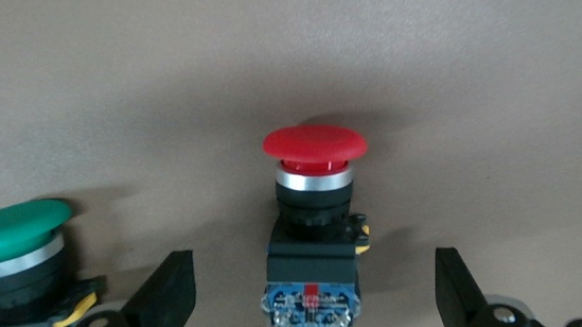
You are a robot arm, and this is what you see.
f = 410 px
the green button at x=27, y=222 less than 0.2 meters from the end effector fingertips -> Yep.
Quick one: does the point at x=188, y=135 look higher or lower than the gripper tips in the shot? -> Higher.
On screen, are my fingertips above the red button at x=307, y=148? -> Nope.
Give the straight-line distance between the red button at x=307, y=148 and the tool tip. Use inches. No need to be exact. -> Around 2 inches.
